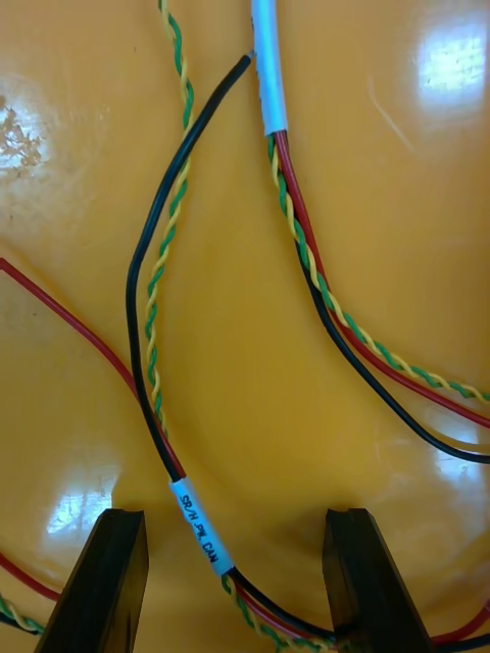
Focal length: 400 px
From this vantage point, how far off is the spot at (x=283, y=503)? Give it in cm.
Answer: 9.9 cm
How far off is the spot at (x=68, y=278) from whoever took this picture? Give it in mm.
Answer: 87 mm
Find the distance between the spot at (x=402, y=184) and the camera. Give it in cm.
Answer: 8.0 cm
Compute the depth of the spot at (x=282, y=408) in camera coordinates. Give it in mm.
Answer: 93 mm
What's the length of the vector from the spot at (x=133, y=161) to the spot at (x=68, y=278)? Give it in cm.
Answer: 2.8 cm
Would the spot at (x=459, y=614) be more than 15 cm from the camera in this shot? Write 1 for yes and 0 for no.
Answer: 0
